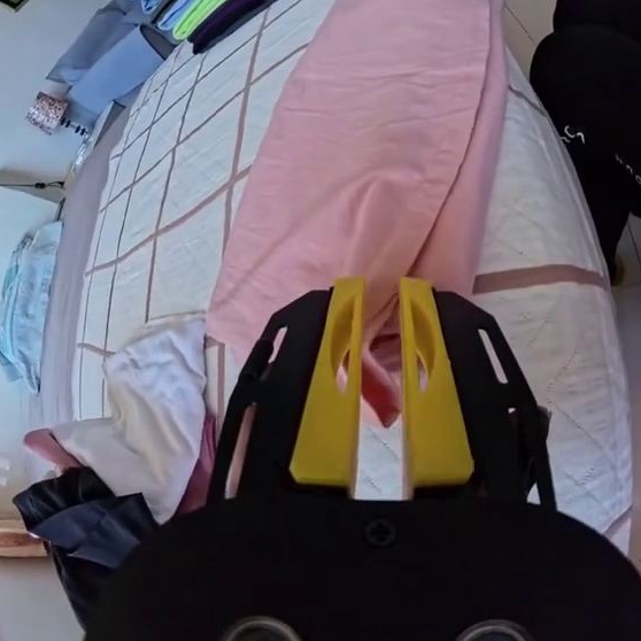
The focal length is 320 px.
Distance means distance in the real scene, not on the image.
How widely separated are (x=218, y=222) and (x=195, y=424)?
0.209 m

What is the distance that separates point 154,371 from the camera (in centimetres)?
31.6

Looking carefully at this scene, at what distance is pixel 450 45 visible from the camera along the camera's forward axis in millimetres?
198

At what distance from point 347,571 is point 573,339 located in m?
0.179

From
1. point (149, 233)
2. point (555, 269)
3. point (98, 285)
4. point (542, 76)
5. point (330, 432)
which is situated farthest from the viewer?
point (98, 285)

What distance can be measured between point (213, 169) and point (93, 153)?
1.191m

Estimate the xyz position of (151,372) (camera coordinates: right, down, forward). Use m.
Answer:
(-0.180, 0.058, 0.320)

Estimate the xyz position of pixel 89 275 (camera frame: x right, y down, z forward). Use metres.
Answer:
(-0.556, -0.091, 0.662)

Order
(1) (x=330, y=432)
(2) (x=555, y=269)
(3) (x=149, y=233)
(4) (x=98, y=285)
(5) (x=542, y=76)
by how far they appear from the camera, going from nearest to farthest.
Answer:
(1) (x=330, y=432)
(2) (x=555, y=269)
(5) (x=542, y=76)
(3) (x=149, y=233)
(4) (x=98, y=285)

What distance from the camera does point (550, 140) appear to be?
19.6cm

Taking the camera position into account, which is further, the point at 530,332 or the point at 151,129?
the point at 151,129

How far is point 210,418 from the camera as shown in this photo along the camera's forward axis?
0.293 m

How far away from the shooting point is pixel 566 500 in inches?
5.26

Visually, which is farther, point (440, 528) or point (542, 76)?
point (542, 76)

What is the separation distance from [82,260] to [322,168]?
32.79 inches

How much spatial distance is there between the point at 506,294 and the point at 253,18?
684 millimetres

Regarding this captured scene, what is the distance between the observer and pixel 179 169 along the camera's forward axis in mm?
440

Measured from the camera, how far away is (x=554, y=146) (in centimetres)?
19.6

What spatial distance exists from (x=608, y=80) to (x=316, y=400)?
1.122 feet

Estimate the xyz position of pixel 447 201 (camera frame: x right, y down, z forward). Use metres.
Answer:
(0.076, -0.071, 0.175)

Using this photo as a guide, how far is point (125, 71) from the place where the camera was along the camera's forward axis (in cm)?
124.2

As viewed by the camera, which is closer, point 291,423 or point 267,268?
point 291,423

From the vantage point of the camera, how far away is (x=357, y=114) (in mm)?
231
